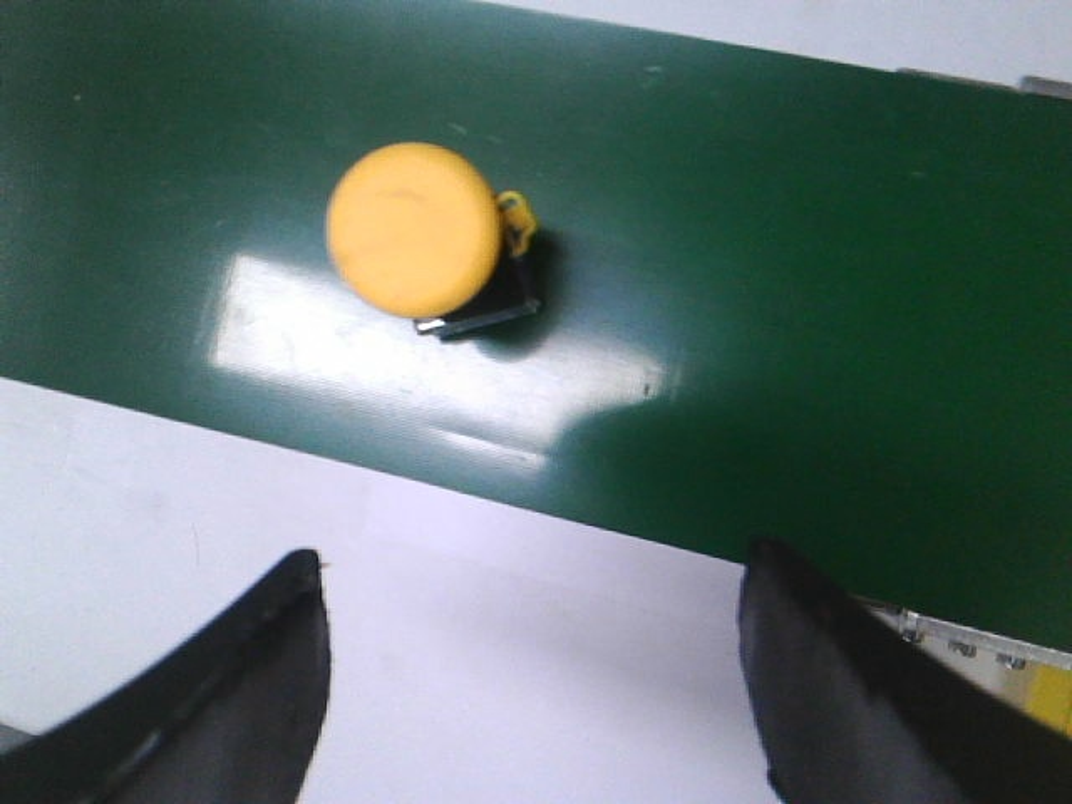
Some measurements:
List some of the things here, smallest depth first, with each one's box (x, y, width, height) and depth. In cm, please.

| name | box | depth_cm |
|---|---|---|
| yellow object | [327, 142, 177, 176] | 18.1 |
| yellow object | [496, 191, 42, 67] | 23.6 |
| dark green board | [0, 0, 1072, 648] | 23.9 |
| yellow object | [1025, 665, 47, 72] | 26.2 |

